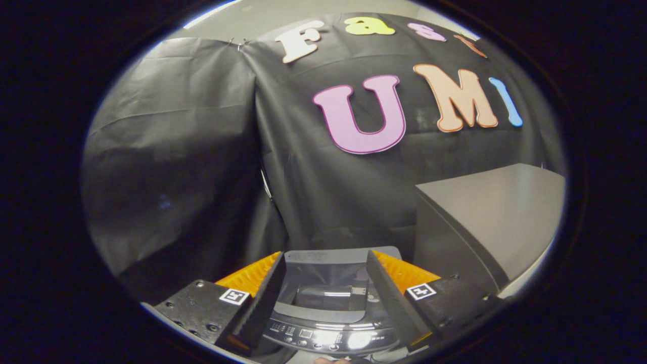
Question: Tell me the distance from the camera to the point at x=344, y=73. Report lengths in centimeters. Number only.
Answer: 23.3

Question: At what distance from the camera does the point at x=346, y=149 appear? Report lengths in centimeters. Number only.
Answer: 28.2

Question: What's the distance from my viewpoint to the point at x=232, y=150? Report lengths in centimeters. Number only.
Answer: 28.2

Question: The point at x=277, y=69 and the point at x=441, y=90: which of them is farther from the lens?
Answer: point at x=277, y=69

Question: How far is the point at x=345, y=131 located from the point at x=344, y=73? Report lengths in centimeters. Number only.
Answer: 13.5

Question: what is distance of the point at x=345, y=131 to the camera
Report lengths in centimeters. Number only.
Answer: 27.3

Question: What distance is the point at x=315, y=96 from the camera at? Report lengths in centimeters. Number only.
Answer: 26.6

